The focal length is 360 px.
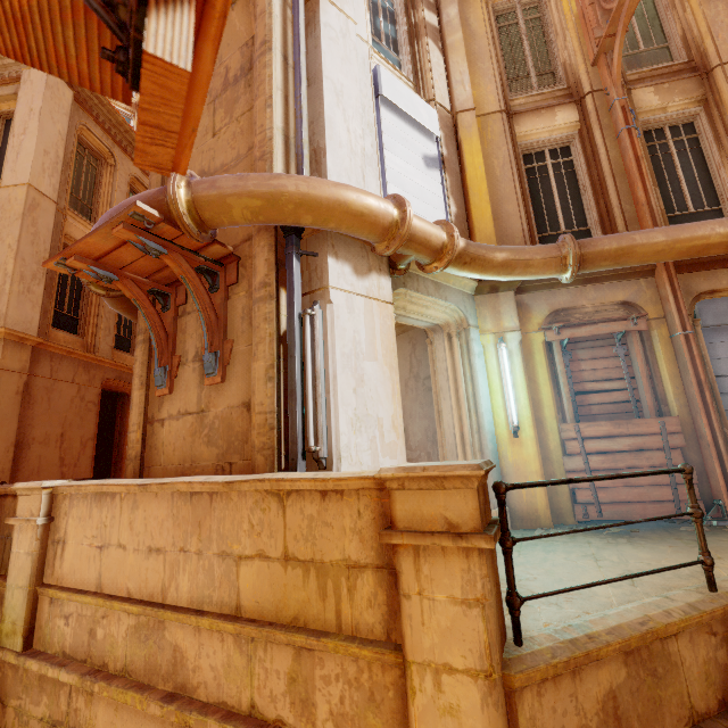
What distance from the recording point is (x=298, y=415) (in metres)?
3.66

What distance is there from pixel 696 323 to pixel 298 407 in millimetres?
6713

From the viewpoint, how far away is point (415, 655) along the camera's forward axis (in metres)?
2.31

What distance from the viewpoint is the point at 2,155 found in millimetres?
10688

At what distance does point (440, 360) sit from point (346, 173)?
10.6ft

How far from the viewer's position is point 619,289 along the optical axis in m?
6.25

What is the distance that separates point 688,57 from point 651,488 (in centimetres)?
842

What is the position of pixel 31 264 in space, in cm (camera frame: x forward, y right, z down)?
(920, -841, -252)

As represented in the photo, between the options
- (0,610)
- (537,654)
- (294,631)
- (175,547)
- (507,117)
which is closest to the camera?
(537,654)

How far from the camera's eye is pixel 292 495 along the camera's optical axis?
306 cm

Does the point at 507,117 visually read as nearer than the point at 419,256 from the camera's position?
No

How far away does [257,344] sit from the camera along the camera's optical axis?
13.1 feet

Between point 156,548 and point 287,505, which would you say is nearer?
point 287,505

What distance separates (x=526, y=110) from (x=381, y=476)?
8455mm

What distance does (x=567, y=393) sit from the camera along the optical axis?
6062 mm

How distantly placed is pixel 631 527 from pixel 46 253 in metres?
14.1

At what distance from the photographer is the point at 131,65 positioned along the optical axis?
47 centimetres

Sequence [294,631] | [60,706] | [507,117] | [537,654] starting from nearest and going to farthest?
1. [537,654]
2. [294,631]
3. [60,706]
4. [507,117]

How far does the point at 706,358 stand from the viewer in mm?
5906

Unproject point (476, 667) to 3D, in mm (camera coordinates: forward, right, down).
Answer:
(2160, 665, 1799)

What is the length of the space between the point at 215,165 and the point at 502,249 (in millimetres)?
4362

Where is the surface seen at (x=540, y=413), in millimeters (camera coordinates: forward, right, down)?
(6070, 2950, 825)

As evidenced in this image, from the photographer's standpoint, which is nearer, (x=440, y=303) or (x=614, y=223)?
(x=440, y=303)
